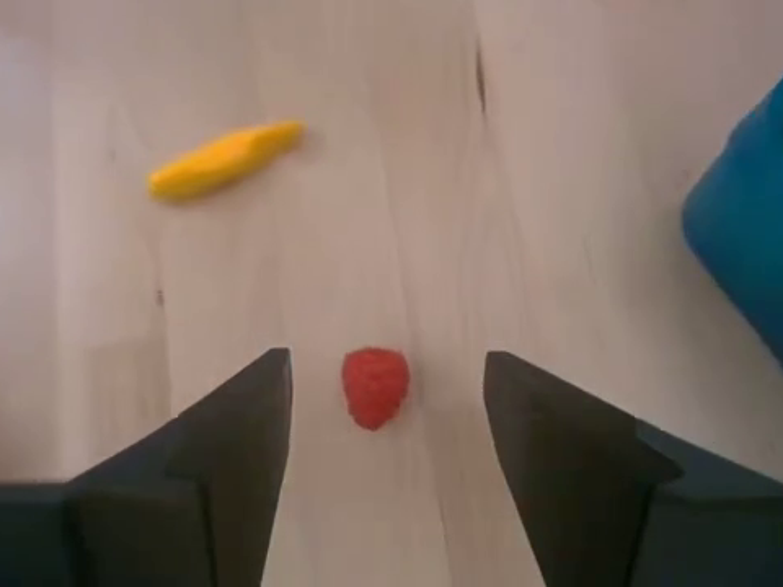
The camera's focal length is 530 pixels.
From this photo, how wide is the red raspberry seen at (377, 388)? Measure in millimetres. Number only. 22
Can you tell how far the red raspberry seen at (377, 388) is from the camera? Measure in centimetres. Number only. 17.9
